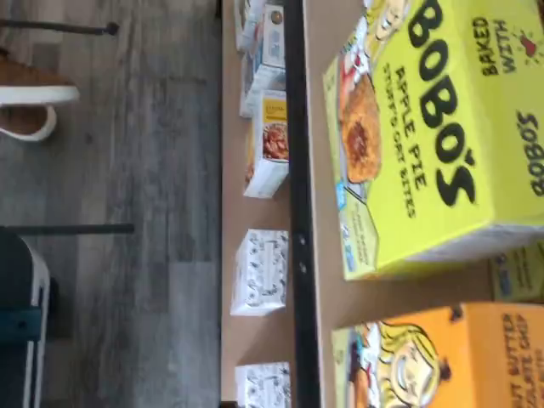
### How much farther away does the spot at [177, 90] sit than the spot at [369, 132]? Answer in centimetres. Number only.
85.4

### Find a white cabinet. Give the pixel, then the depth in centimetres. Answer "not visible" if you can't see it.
not visible

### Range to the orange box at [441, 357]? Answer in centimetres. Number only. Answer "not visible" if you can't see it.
19.5

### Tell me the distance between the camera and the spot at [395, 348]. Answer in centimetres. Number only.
23.2

